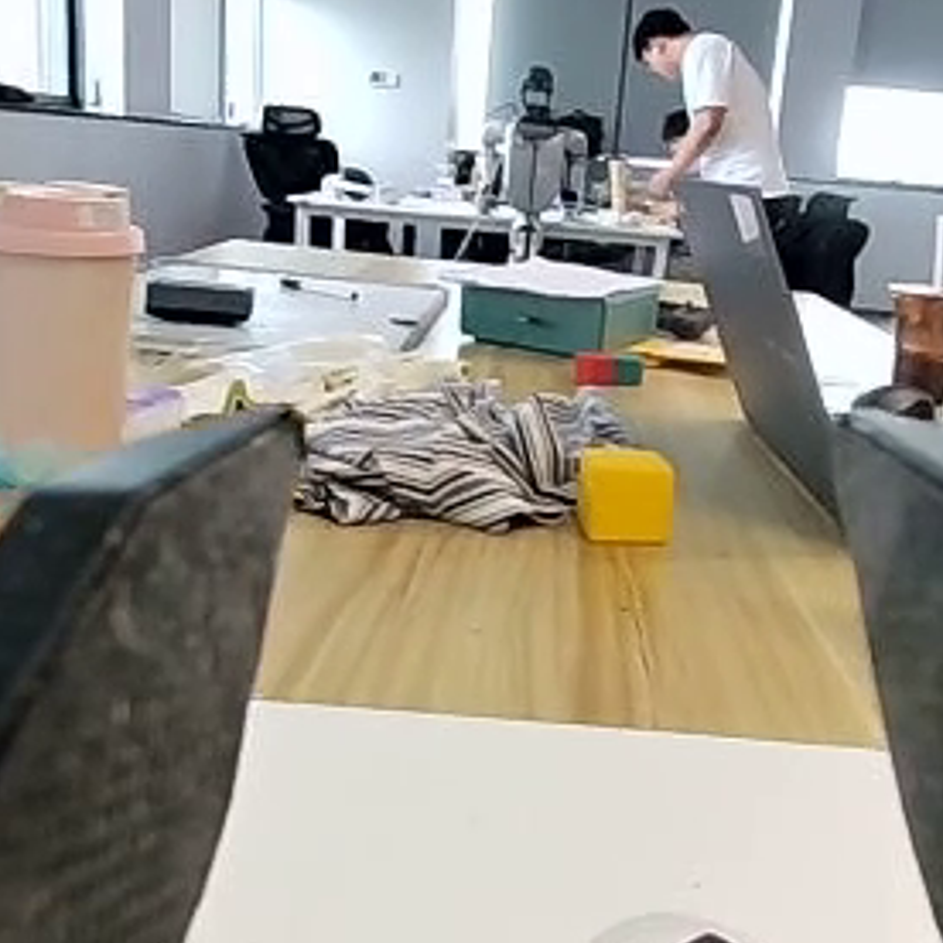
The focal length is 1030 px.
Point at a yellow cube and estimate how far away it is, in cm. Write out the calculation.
Position in the image: (626, 483)
Edge pixels: (579, 495), (671, 495)
Size in pixels = 671 - 579 = 92 px
Real size ~ 5.1 cm
Distance = focal length * real size / size in pixels = 1030 * 5.1 / 92 = 57.1 cm
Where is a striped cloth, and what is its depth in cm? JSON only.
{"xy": [459, 456], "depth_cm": 60.1}
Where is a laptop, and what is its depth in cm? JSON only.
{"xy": [732, 216], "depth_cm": 70.4}
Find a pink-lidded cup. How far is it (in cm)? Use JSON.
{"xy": [49, 251], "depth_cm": 48.1}
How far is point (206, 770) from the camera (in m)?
0.080
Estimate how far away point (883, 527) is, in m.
0.085
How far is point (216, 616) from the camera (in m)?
0.082
